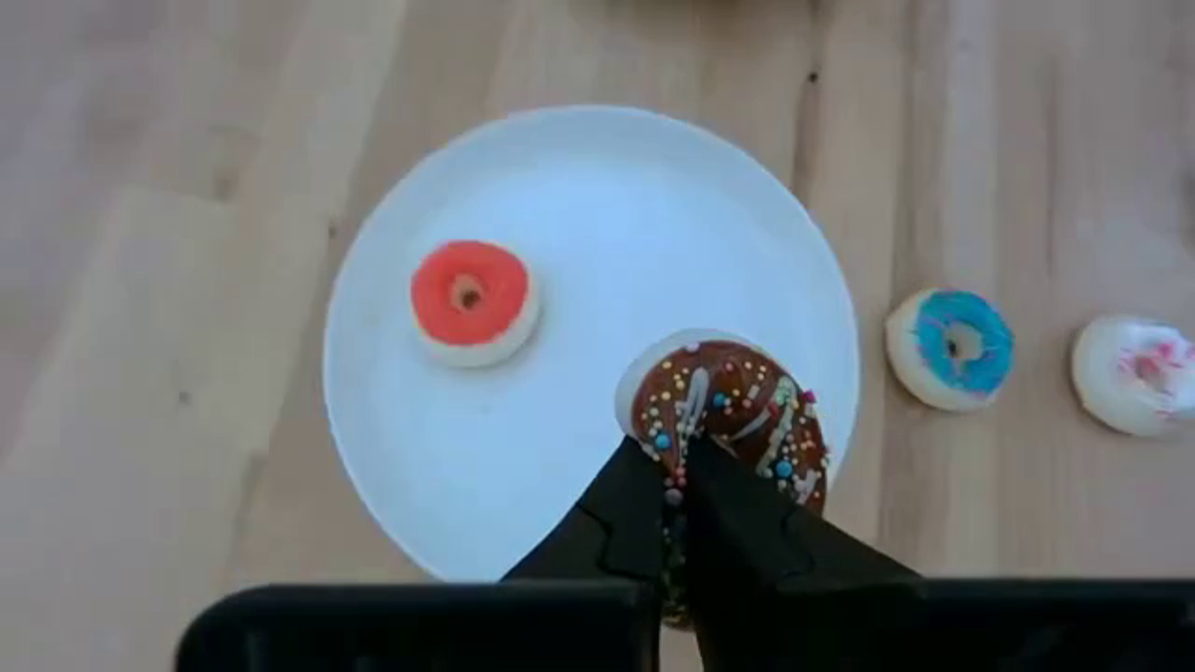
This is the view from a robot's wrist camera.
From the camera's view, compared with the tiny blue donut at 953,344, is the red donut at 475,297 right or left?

Left

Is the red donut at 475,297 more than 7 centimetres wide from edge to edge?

No

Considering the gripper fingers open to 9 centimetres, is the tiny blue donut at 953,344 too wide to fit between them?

No

